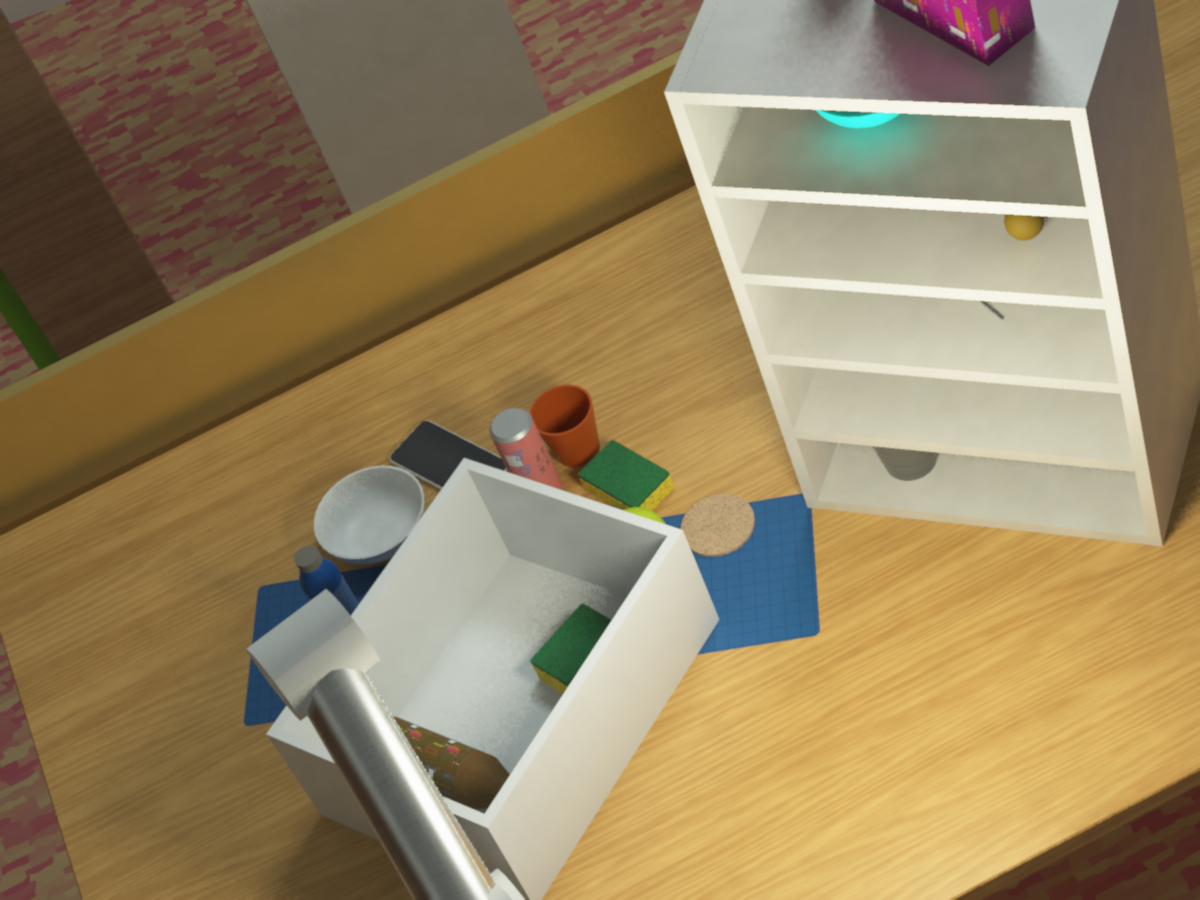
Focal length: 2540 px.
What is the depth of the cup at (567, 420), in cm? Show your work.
Physical size: about 10.1 cm
Opposite edges: (552, 388), (587, 463)
Apparent size = sqrt((587 - 552)^2 + (463 - 388)^2) = 83 px
Depth = focal length * physical size / apparent size = 2540 * 10.1 / 83 = 309.1 cm
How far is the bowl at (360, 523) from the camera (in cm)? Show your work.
Physical size: about 13.3 cm
Opposite edges: (336, 557), (400, 468)
Apparent size = sqrt((400 - 336)^2 + (557 - 468)^2) = 110 px
Depth = focal length * physical size / apparent size = 2540 * 13.3 / 110 = 307.1 cm
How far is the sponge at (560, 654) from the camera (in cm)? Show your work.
Physical size: about 10.0 cm
Opposite edges: (543, 681), (591, 609)
Apparent size = sqrt((591 - 543)^2 + (681 - 609)^2) = 87 px
Depth = focal length * physical size / apparent size = 2540 * 10.0 / 87 = 292.0 cm
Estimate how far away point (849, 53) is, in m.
2.419
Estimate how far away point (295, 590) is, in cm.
308.3
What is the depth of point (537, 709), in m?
2.869
